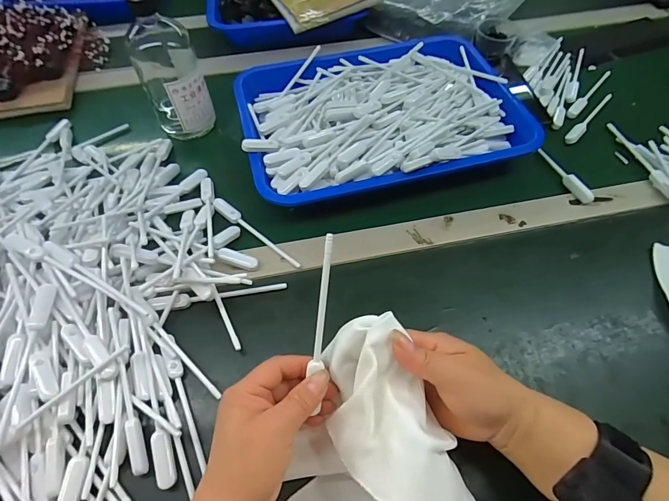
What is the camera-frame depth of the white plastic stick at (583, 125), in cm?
56.6
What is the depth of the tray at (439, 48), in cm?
53.0
